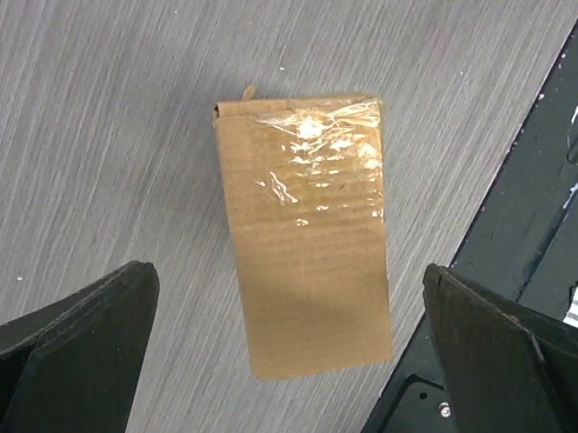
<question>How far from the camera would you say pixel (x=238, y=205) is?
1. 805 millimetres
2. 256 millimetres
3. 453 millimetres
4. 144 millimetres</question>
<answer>4</answer>
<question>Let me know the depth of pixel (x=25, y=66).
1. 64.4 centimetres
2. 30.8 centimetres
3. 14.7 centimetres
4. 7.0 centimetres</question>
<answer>2</answer>
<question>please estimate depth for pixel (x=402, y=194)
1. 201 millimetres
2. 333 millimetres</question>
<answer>2</answer>
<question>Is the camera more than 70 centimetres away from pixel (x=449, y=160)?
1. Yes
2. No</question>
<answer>2</answer>
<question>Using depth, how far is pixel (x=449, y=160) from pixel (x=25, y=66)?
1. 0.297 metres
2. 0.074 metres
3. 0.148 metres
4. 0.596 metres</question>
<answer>1</answer>
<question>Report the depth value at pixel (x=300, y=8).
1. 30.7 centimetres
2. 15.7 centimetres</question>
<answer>1</answer>
